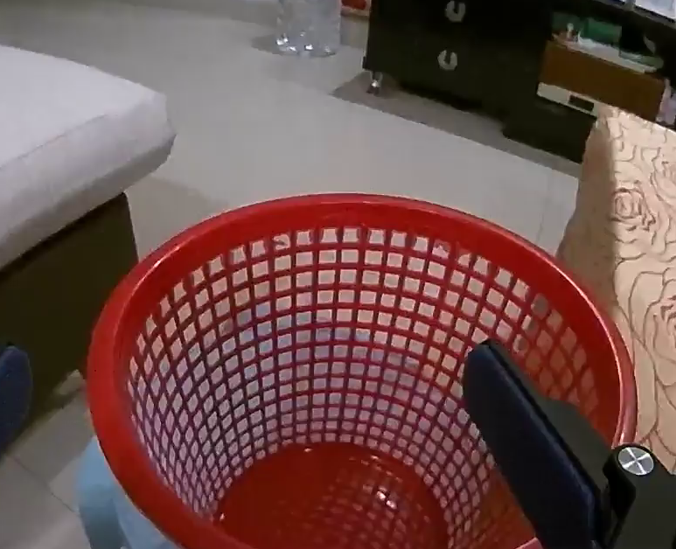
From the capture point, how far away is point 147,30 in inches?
74.32

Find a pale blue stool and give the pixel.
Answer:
[121,535]

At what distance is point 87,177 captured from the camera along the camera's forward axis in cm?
40.2

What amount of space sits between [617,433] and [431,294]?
146mm

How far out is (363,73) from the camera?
167.9 centimetres

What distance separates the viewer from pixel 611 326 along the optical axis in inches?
8.31

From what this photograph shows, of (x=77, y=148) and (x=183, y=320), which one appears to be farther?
(x=77, y=148)

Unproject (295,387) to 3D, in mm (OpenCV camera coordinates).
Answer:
(-24, 67, 316)

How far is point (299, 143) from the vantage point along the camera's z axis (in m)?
1.286

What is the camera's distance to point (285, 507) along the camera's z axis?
312 millimetres

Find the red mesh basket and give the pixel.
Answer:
(358,386)

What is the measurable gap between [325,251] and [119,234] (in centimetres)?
30.3

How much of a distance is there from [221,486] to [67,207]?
0.252 metres

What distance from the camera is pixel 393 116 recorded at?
144.6 centimetres

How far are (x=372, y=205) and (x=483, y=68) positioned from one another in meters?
1.253

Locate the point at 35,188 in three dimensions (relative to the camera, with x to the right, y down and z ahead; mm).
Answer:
(-225, -60, 355)

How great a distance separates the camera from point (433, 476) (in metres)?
0.324

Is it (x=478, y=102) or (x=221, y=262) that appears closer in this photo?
(x=221, y=262)

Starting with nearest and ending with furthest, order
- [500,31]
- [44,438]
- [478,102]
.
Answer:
[44,438] < [500,31] < [478,102]
